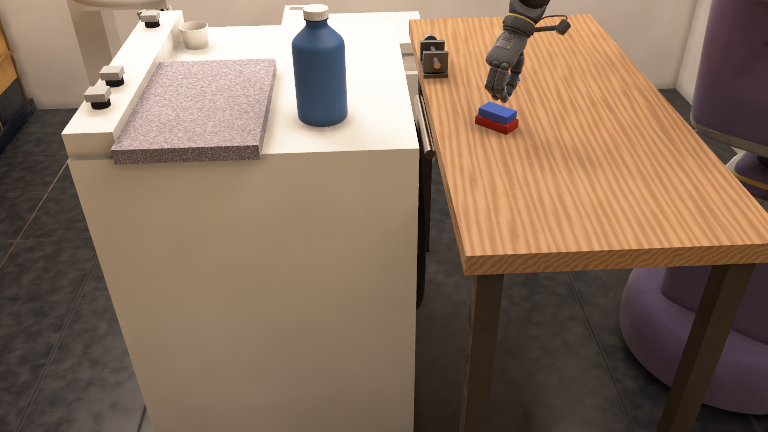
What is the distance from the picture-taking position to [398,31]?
2.719m

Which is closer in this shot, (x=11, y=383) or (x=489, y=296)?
(x=489, y=296)

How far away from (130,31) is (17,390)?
5.983 ft

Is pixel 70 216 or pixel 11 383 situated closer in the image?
pixel 11 383

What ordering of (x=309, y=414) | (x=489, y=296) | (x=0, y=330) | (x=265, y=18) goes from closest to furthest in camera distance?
(x=489, y=296) < (x=309, y=414) < (x=0, y=330) < (x=265, y=18)

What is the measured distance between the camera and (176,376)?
5.176 ft

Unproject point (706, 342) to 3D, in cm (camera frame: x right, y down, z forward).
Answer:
(59.6, 23.4, 126.7)

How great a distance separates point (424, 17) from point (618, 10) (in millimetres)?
910

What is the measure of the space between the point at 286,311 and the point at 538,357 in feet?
2.781

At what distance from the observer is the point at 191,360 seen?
1.551 m

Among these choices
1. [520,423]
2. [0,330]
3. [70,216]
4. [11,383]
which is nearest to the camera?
[520,423]

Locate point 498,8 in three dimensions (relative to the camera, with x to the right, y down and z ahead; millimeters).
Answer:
(529, -959, 3169)

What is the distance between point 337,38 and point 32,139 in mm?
2358

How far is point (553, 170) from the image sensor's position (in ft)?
4.237

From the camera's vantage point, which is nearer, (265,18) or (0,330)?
(0,330)

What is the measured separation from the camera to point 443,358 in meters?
1.979

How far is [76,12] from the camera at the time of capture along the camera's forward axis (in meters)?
2.258

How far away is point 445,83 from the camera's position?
1617 millimetres

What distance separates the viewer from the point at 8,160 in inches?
115.60

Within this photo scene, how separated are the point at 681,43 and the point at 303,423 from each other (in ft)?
8.751

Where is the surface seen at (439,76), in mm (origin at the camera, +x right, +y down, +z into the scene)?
(132, -333, 1638)

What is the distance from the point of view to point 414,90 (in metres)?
2.688

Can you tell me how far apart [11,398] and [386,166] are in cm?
132.3
